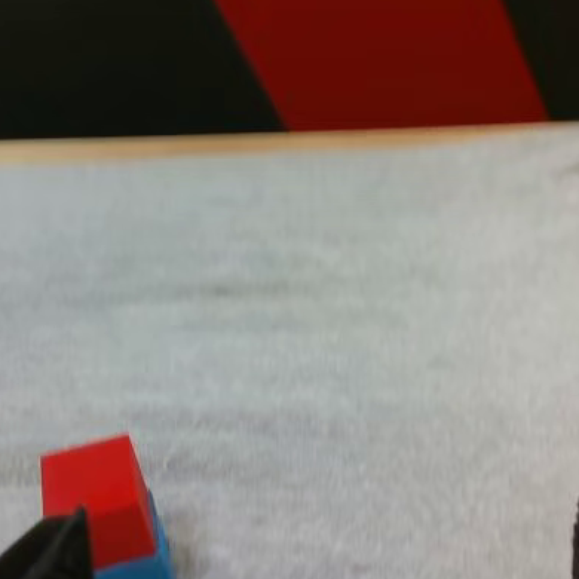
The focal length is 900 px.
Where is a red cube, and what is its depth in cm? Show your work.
Position in the image: (95, 475)
Opposite edges: (80, 446), (111, 562)
Size in pixels = √((111 − 80)² + (562 − 446)²) = 120 px
Physical size ≈ 5.0 cm
Depth = focal length × physical size ÷ size in pixels = 900 × 5.0 ÷ 120 = 37.5 cm
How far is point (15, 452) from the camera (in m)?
0.498
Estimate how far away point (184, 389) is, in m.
0.524
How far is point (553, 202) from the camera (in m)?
0.640
